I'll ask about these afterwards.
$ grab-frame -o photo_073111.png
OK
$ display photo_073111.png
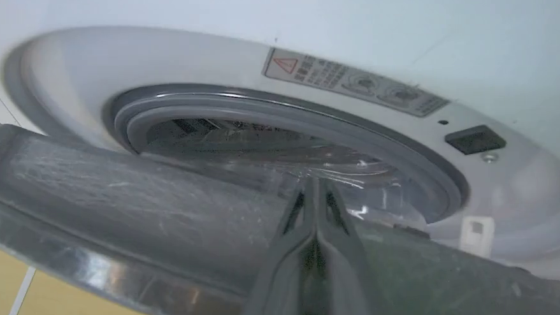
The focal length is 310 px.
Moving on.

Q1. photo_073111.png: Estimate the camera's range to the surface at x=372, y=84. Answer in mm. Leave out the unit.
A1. 138

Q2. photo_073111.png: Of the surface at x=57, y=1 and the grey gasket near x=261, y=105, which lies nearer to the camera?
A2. surface at x=57, y=1

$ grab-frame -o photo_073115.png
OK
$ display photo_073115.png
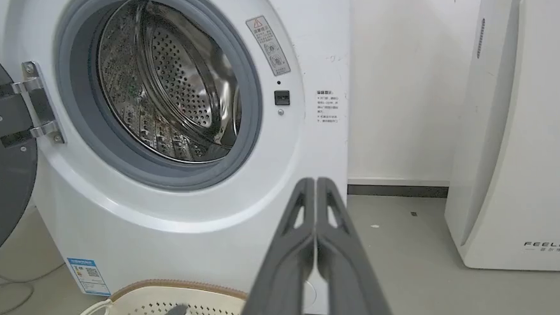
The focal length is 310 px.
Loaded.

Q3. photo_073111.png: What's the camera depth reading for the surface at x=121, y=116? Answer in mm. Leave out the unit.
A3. 232

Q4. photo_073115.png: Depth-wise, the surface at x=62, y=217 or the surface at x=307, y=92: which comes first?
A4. surface at x=307, y=92

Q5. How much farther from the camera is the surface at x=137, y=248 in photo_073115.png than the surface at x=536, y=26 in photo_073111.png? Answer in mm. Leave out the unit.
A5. 572

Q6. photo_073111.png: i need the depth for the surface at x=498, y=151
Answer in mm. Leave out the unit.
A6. 160

